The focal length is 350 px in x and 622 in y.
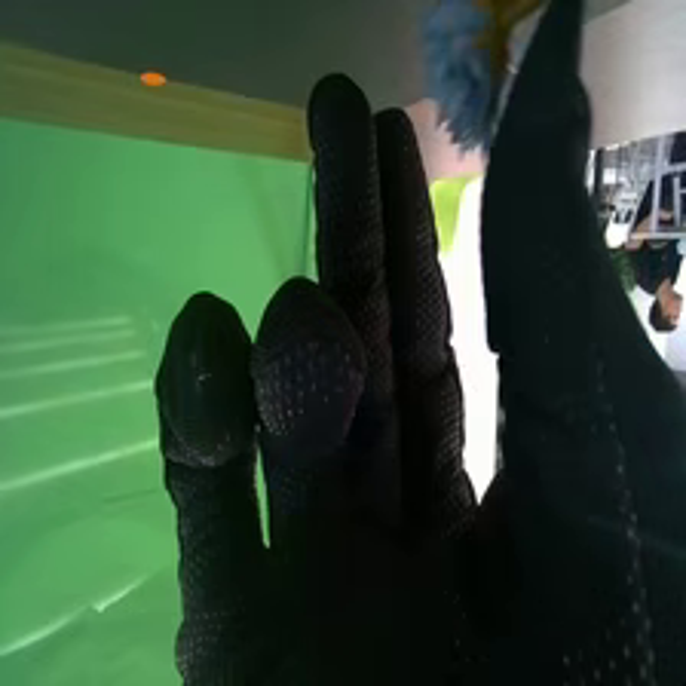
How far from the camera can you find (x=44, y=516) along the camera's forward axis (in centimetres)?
84.6

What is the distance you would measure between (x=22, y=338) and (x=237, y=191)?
0.543 metres

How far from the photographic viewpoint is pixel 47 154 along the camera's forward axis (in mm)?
801

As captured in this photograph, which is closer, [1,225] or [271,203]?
[1,225]

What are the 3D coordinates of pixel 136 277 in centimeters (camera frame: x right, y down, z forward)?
(-55.7, -9.5, 91.2)

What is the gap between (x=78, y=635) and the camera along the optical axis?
0.916 meters

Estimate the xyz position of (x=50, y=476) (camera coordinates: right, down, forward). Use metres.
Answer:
(-0.730, 0.188, 0.846)

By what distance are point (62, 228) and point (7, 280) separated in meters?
0.122

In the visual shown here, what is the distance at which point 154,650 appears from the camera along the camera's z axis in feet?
3.385

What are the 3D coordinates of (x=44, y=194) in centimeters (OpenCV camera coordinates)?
(-70.8, -19.3, 80.4)

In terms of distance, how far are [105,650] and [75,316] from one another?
0.533 meters

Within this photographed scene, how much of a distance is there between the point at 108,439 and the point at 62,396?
0.386ft

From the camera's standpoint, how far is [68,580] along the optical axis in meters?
0.887

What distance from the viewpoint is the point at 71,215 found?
83.2 cm

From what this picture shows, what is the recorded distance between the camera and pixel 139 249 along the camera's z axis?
909mm

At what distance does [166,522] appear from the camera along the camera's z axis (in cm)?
101.2

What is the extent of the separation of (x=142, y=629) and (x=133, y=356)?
1.507 feet

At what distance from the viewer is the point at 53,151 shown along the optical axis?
0.806 meters

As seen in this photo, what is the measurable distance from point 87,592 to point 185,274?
54.2cm
